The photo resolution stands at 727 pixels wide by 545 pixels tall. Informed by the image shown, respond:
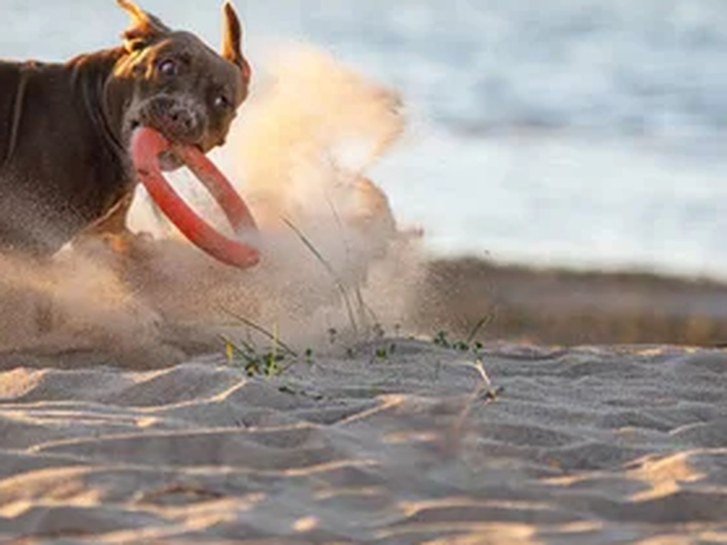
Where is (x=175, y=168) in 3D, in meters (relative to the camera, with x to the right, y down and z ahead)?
(-0.73, -0.41, 7.64)

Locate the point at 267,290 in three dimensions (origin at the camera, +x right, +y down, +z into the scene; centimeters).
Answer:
(-37, 7, 759)

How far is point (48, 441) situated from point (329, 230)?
8.95ft

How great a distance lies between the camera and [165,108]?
736 centimetres

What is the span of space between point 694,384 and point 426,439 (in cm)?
168

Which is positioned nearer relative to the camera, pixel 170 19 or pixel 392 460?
pixel 392 460

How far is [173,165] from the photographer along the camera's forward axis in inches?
300

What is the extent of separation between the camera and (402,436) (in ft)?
17.9

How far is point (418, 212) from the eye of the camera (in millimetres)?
16597

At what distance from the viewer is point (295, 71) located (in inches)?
331

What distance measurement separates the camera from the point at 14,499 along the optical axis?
4836mm

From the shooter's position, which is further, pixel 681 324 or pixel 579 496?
pixel 681 324

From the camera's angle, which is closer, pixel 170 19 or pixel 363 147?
pixel 363 147

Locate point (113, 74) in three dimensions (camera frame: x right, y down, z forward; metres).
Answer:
(-0.97, -0.77, 7.56)

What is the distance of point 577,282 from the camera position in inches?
527

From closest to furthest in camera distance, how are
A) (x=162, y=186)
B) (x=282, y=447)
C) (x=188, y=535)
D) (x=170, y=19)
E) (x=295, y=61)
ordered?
(x=188, y=535)
(x=282, y=447)
(x=162, y=186)
(x=295, y=61)
(x=170, y=19)

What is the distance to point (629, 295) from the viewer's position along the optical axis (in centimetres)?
1303

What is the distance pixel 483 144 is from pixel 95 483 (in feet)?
57.6

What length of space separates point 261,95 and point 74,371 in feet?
7.42

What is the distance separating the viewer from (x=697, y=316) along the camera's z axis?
12.3 m

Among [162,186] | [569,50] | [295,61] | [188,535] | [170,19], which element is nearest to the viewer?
[188,535]

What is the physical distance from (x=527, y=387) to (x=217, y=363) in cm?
106

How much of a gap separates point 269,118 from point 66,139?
115cm
